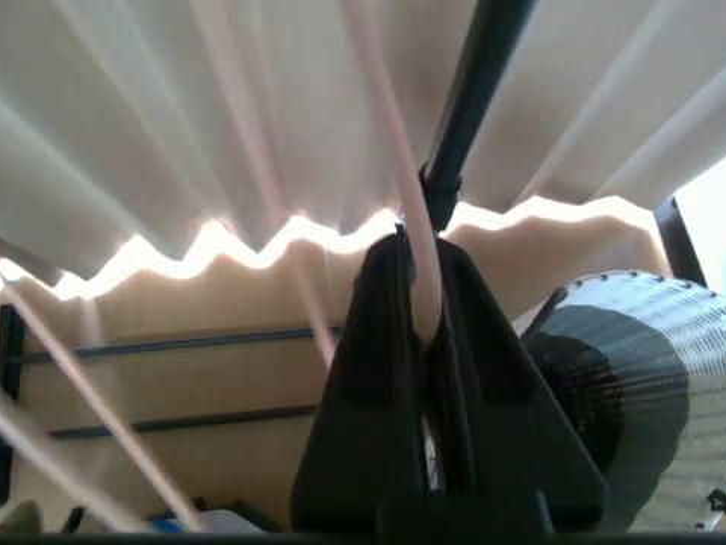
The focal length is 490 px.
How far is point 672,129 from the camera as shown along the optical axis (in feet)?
2.899

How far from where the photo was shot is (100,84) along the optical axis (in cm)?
54.9

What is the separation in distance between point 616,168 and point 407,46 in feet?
2.033

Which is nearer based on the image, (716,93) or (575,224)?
(716,93)

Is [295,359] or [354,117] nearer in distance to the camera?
[354,117]

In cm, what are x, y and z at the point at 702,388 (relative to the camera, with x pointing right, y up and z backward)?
(51.1, -17.4, -71.8)

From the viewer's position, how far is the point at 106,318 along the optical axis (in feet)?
3.342

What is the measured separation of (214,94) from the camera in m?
0.614

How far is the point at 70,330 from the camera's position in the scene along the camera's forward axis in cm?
100.8

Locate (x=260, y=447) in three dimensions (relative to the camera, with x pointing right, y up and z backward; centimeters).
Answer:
(-20.0, -34.5, -97.7)

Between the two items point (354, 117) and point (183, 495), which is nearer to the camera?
point (354, 117)

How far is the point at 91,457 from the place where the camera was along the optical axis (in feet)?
3.119

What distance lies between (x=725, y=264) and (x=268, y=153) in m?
0.920

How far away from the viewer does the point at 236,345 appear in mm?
1023

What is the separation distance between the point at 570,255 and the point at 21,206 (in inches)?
42.01

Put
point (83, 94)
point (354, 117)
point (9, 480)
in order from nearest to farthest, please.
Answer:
point (83, 94)
point (354, 117)
point (9, 480)

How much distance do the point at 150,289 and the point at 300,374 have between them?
0.358 metres

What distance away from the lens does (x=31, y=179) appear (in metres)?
0.673

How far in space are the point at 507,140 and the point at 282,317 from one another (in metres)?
0.583

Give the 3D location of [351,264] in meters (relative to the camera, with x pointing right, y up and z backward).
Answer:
(-0.023, 0.018, -1.084)

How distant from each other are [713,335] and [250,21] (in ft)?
2.438

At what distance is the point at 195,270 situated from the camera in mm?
1054

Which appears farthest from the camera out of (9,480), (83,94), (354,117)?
(9,480)
